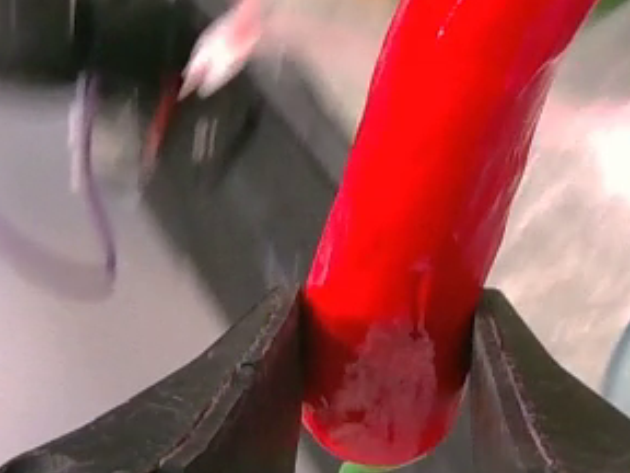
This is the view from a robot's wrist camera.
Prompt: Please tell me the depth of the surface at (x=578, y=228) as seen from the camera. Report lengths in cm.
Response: 36.9cm.

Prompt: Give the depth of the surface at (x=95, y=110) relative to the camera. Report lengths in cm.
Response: 59.8cm.

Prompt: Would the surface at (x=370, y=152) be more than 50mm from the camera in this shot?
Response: Yes.

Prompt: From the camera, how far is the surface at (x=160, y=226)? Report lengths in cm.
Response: 56.6cm.

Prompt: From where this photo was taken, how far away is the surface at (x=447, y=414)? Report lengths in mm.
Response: 137mm.

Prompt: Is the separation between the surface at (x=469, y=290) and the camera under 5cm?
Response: No.

